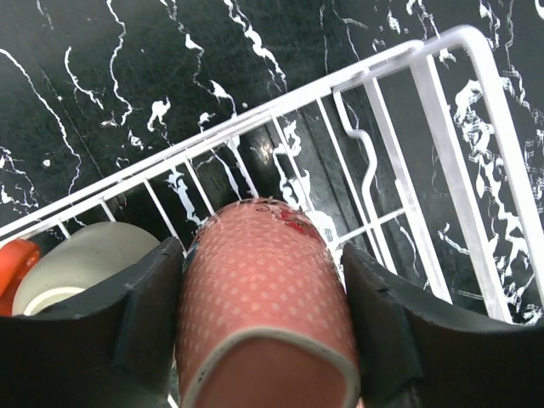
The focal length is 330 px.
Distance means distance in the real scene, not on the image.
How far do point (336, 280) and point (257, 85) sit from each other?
15.1 cm

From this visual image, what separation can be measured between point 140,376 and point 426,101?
13.8 centimetres

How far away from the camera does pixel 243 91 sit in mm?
220

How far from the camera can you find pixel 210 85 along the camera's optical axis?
217mm

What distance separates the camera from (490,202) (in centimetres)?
25.4

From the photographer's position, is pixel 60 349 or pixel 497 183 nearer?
pixel 60 349

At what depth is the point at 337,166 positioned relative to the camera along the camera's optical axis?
0.236m

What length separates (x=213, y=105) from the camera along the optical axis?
0.220 meters

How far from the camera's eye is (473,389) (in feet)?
0.193

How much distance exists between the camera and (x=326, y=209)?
0.242 metres

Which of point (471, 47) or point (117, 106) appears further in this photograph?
point (117, 106)

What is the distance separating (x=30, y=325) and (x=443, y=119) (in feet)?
0.455

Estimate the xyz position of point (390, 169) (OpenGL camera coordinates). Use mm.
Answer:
(85, 27, -241)

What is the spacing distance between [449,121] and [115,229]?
16.2cm

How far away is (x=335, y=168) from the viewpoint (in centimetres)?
23.7

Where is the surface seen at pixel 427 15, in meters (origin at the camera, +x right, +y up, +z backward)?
(0.104, 0.130, -0.222)

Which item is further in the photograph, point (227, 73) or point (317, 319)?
point (227, 73)
